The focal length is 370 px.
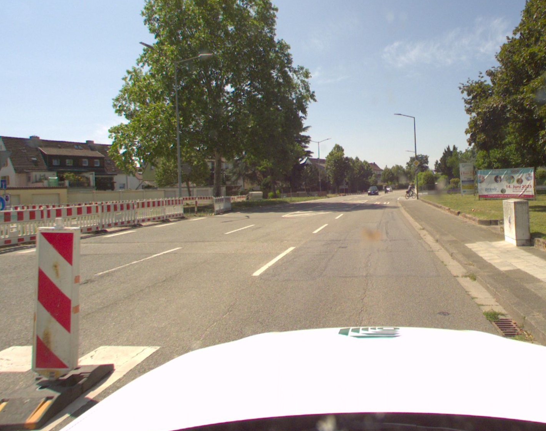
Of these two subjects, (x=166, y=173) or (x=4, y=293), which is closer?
(x=4, y=293)

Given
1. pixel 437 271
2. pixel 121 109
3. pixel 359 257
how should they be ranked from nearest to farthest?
pixel 437 271, pixel 359 257, pixel 121 109

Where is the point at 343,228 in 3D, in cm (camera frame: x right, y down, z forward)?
(262, 50, 1355)

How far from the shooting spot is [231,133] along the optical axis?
3598 centimetres

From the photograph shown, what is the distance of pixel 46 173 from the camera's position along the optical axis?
66.1 m

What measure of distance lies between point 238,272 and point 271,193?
58.2 metres

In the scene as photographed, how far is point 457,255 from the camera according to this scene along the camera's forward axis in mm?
7118

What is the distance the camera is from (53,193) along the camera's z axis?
4545cm

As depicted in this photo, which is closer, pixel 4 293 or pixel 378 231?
pixel 4 293

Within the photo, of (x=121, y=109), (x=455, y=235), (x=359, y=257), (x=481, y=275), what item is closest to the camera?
(x=481, y=275)

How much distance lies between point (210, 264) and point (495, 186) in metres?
19.5

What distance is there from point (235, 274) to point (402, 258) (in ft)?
10.9

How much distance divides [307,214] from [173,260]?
44.4ft

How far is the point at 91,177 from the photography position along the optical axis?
67519 mm

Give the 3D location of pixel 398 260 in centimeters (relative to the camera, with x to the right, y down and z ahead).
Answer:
(252, 93, 726)

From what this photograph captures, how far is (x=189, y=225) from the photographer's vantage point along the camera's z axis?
1756 cm

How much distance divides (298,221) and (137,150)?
19.9 m

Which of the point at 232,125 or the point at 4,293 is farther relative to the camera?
the point at 232,125

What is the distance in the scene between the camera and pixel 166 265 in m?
8.34

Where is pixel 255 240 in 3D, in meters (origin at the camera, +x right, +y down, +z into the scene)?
(-0.39, 0.71, 11.59)

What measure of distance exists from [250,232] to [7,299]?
304 inches

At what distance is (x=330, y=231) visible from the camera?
509 inches

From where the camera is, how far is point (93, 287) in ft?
23.0
